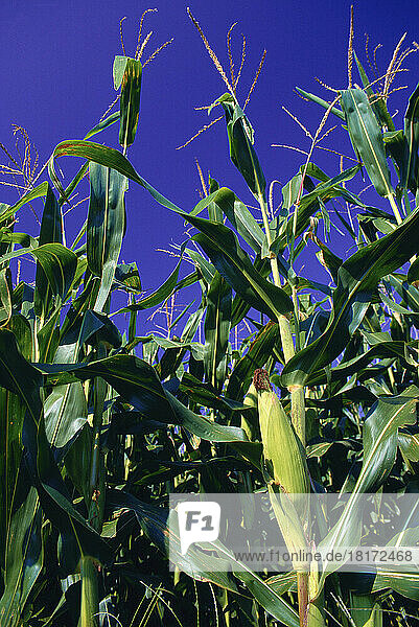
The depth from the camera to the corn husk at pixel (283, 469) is 0.808 m.
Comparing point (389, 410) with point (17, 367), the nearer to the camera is point (17, 367).
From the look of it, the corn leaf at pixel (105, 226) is 1.008 m from the camera.
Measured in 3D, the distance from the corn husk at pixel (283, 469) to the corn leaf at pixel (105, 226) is 0.513 m.
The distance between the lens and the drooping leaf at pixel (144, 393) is 0.883 m.
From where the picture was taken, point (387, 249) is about 0.880 m away.
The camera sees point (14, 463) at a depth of 0.807 m.
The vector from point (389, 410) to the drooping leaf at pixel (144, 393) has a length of 0.381 m.
